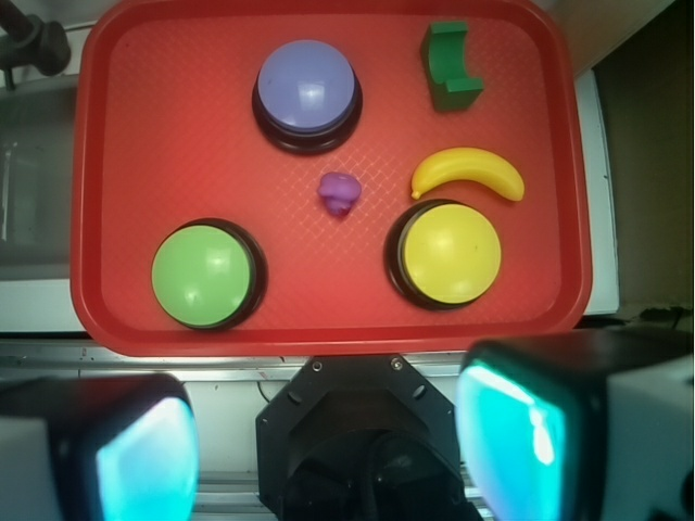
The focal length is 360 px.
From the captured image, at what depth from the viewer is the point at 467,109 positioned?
0.294m

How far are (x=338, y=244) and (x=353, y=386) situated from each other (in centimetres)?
11.0

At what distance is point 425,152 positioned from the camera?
0.292 m

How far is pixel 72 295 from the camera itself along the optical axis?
0.858 ft

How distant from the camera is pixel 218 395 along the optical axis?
0.278 meters

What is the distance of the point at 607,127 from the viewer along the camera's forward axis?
30.0 centimetres

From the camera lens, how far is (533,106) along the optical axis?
0.971 feet

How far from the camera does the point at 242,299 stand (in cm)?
25.3

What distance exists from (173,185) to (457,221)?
0.221 m

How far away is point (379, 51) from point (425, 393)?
28.0cm

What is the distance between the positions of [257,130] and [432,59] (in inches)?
6.03

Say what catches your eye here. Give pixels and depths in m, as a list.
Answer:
- tray (109, 164): 0.280 m
- yellow button (452, 253): 0.251 m
- green button (201, 276): 0.244 m
- banana toy (470, 172): 0.268 m

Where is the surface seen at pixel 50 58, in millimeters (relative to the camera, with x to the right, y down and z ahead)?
(-233, -173, 270)

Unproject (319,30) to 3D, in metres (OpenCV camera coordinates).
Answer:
(-0.009, -0.198, 0.293)

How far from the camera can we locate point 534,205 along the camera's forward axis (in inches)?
11.45
